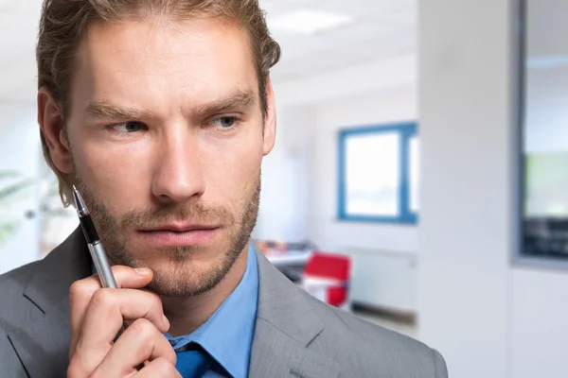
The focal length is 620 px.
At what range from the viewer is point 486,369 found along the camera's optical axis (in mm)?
2943

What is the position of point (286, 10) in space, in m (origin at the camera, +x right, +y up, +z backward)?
(0.02, 1.46, -5.07)

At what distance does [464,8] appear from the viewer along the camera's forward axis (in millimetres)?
2963

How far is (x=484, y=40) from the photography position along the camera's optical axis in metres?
2.89

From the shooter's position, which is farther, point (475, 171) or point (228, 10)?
point (475, 171)

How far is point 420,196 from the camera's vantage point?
10.4ft

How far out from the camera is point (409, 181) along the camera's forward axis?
7605 millimetres

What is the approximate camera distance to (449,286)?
3.04 meters

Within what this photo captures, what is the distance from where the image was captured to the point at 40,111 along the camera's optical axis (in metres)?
1.07

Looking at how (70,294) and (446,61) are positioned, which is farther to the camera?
(446,61)

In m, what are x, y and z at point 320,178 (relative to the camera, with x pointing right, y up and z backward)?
(0.51, 0.15, -8.70)

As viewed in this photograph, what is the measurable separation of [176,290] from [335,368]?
12.6 inches

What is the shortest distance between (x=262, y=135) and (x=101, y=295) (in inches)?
15.8

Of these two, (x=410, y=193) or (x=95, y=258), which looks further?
(x=410, y=193)

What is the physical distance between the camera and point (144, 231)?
2.81ft

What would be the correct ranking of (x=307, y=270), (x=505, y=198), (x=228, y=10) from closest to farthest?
1. (x=228, y=10)
2. (x=505, y=198)
3. (x=307, y=270)

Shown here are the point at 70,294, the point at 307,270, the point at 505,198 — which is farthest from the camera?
the point at 307,270

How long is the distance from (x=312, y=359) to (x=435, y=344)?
2.31m

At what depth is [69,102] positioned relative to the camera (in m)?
0.95

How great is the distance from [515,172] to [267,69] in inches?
78.5

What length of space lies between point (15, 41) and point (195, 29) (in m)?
5.79

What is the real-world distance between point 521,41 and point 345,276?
13.7 feet

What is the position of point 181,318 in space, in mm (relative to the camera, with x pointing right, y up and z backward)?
(-164, -208, -995)
